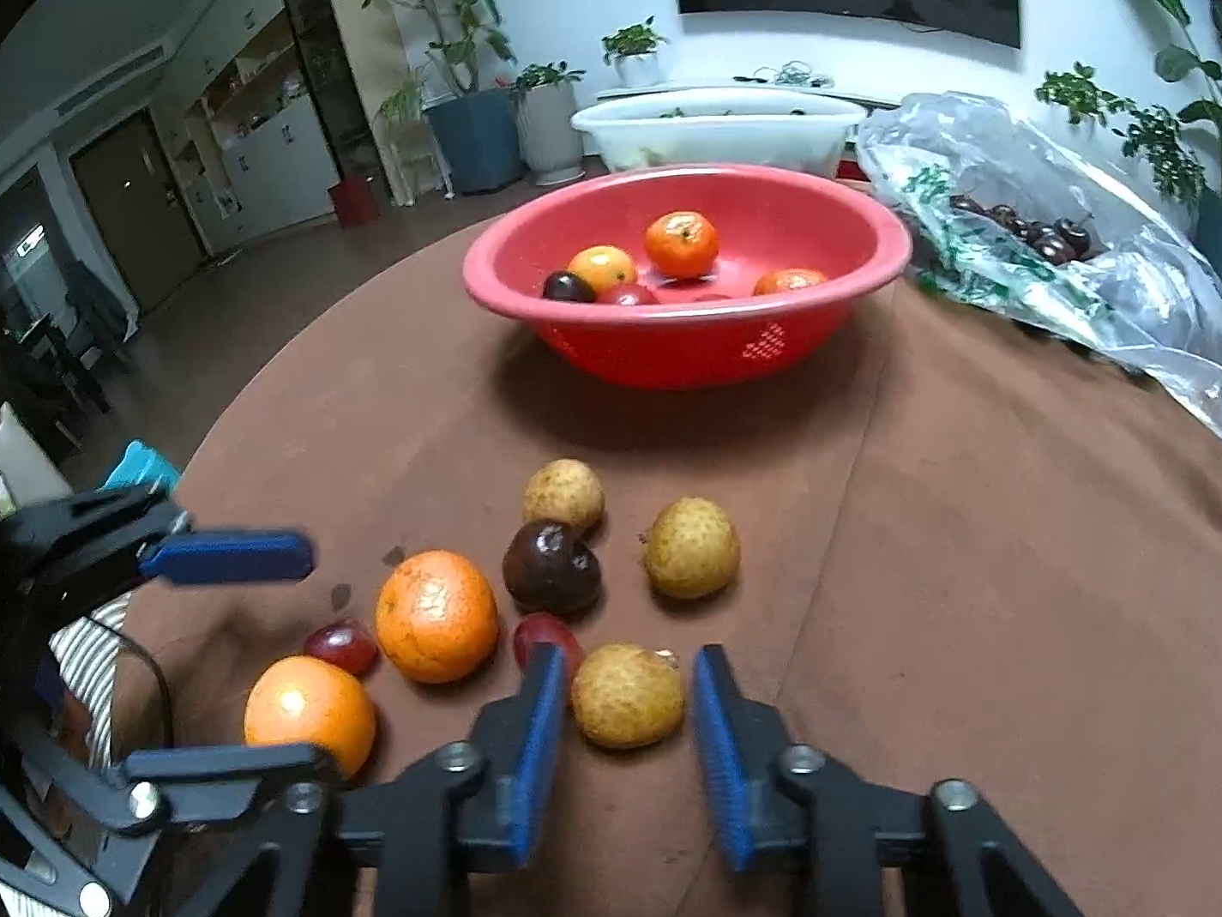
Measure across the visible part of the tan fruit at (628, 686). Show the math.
Physical size: about 2.4 cm
Endpoints: (628, 642), (628, 751)
Apparent size = 751 - 642 = 109 px
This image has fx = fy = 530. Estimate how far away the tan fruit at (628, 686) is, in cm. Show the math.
Distance from the camera = focal length * physical size / apparent size = 530 * 2.4 / 109 = 11.7 cm
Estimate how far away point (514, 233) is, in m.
0.215
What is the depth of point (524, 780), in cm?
7.4
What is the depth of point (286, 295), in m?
1.863
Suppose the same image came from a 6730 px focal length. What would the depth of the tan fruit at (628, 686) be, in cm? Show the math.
Distance from the camera = focal length * physical size / apparent size = 6730 * 2.4 / 109 = 148.2 cm
